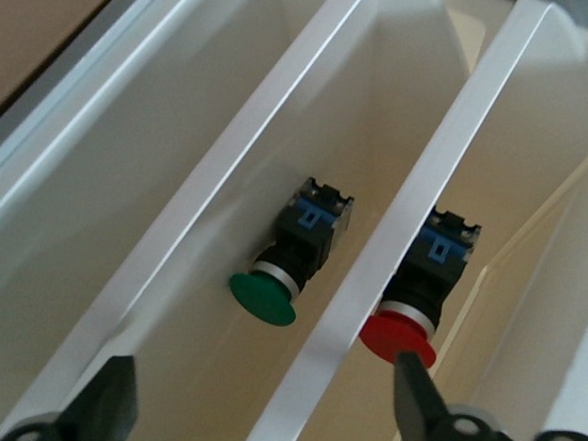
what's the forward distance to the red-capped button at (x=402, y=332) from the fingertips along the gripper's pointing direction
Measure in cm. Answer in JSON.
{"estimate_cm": 5.4}
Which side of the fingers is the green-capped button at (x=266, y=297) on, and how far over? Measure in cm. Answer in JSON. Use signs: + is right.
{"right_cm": -0.5}
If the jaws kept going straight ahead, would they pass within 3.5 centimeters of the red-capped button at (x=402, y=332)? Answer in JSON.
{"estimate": false}
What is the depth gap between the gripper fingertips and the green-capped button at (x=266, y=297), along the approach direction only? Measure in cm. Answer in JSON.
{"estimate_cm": 7.7}
